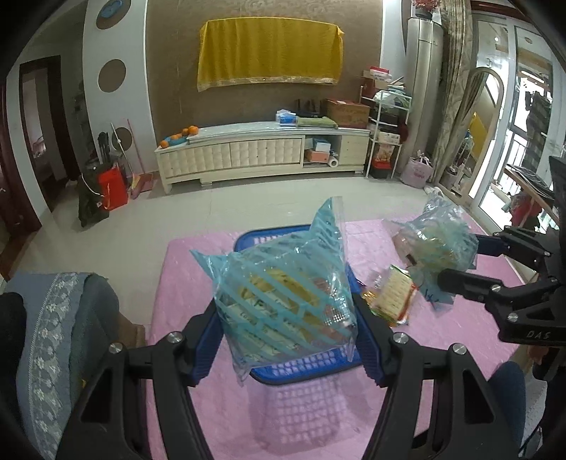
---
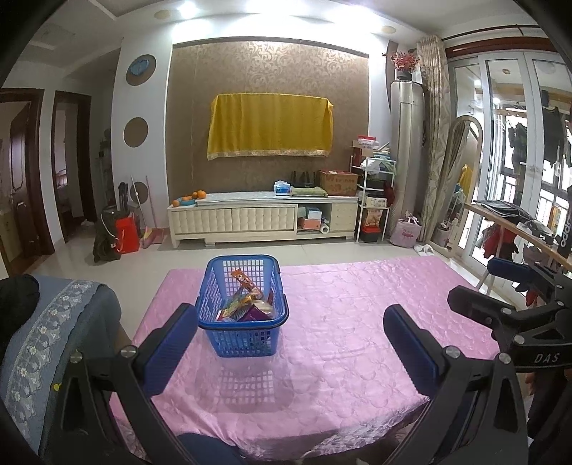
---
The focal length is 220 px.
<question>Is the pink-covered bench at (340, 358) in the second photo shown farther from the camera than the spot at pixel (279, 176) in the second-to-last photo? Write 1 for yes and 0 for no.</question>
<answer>0</answer>
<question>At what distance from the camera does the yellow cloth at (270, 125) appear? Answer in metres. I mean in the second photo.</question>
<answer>1.78</answer>
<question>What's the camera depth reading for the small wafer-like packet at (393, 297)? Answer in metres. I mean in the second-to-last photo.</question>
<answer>0.37</answer>
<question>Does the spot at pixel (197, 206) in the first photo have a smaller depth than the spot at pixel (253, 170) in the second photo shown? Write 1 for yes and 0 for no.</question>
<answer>1</answer>
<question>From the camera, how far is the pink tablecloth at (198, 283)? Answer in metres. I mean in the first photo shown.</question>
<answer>0.43</answer>
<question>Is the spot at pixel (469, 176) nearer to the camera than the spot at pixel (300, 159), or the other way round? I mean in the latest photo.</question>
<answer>spot at pixel (300, 159)</answer>
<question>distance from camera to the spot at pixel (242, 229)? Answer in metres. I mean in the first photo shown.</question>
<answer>1.24</answer>
